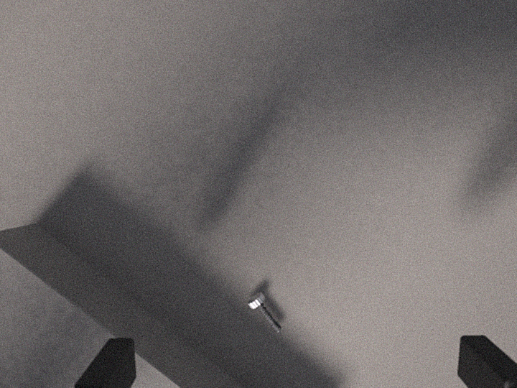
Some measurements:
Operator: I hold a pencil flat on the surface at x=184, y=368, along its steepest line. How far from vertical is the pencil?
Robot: 0°.
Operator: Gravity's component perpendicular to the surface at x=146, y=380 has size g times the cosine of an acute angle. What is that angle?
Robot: 0°.
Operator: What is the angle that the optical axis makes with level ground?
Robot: 85°.
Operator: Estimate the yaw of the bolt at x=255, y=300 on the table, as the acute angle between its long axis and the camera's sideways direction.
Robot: 53°.
